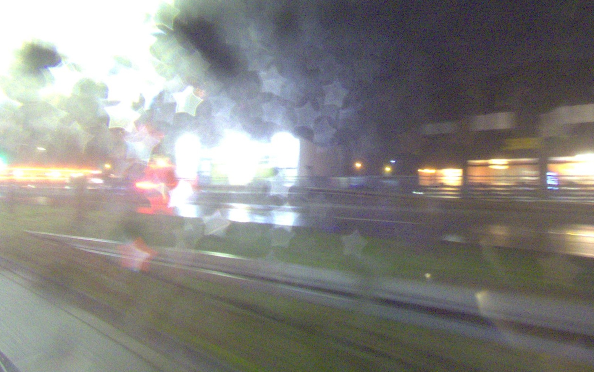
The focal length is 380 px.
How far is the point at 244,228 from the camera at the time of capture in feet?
31.9

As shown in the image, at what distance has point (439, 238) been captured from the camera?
28.8 ft

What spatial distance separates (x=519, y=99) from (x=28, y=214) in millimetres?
26211

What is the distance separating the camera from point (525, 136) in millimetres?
23019

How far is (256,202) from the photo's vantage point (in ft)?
65.2

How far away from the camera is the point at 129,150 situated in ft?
93.7

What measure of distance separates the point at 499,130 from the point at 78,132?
906 inches

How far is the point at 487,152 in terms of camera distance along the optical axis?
79.4 feet

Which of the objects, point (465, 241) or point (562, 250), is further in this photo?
point (465, 241)

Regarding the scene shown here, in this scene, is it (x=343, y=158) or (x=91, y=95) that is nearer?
(x=91, y=95)

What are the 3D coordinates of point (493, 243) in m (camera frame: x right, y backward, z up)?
(4.03, -7.78, -1.14)

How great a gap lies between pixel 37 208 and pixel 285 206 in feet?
35.5

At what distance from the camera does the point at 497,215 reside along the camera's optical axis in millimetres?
12893

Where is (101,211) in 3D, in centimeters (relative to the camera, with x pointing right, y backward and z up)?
(-760, -1497, -98)

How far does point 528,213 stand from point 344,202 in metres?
7.33

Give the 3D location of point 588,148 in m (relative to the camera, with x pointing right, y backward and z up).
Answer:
(16.56, -21.39, 2.08)

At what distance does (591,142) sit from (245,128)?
1961cm

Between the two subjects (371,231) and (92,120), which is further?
(92,120)

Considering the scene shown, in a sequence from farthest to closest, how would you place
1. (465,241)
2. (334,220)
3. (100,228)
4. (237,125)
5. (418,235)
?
(237,125), (334,220), (100,228), (418,235), (465,241)

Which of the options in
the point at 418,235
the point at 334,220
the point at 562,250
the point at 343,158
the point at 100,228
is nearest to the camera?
the point at 562,250

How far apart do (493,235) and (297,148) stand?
29352 millimetres

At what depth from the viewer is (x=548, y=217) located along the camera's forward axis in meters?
12.2

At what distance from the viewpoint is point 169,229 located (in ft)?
33.4
